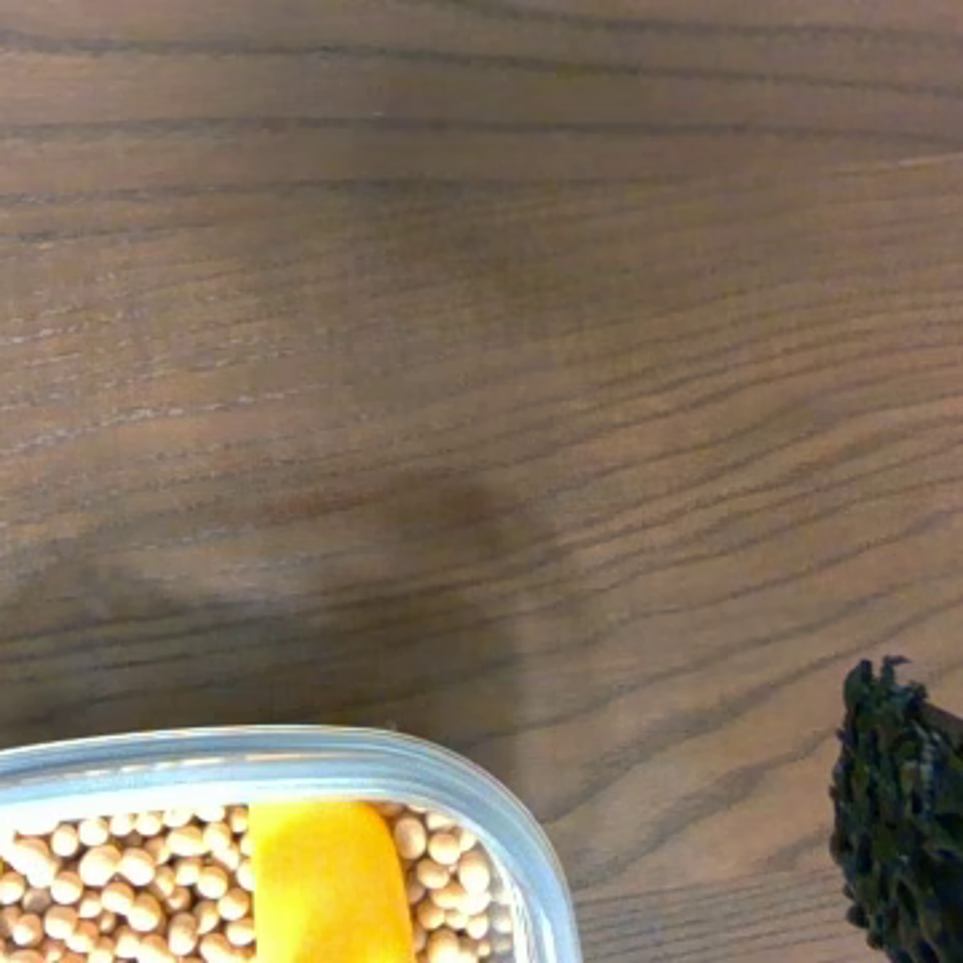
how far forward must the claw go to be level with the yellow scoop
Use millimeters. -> 48 mm
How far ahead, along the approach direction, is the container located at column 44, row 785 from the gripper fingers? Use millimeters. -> 48 mm
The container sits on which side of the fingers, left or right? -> Left
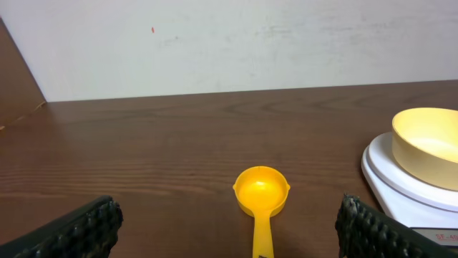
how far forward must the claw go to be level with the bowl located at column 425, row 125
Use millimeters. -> 204 mm
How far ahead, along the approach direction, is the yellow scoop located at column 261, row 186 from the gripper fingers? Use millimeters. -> 174 mm
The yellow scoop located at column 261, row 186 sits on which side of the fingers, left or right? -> Right
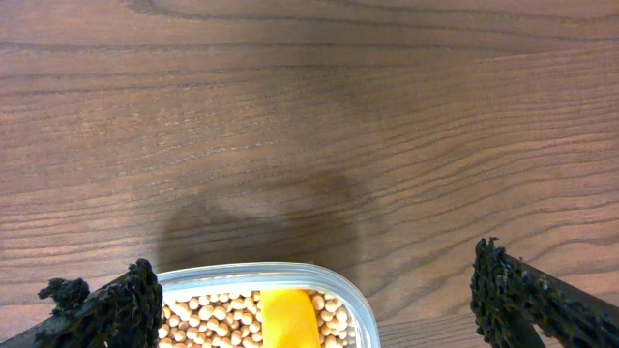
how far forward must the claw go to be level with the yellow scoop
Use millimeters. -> 47 mm
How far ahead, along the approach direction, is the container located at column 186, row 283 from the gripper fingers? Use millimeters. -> 49 mm
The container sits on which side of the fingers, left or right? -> Left
